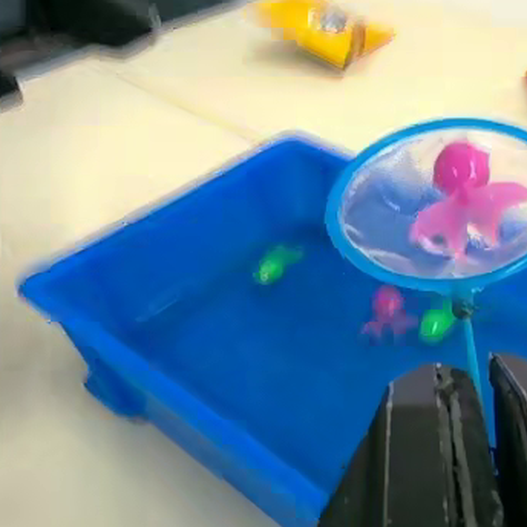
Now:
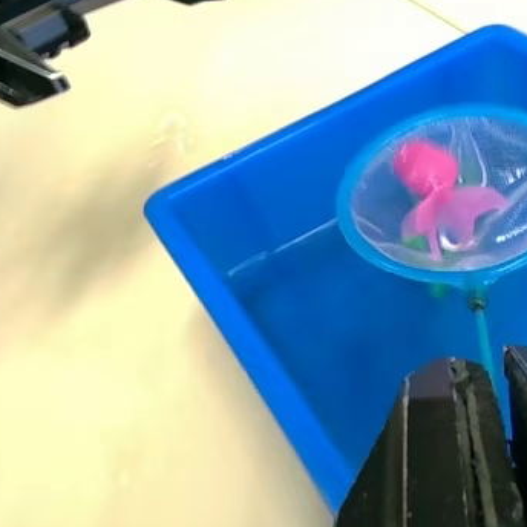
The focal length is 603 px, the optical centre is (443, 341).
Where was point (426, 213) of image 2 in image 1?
moved
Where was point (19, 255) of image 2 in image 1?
out of view
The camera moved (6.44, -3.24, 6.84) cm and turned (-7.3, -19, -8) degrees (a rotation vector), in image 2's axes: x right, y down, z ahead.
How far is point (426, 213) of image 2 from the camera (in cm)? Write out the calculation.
In image 1: it moved, so can't triangulate
Depth ≈ 18.6 cm
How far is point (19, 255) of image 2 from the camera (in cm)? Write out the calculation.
In image 1: out of view, so can't triangulate
Depth ≈ 36.7 cm
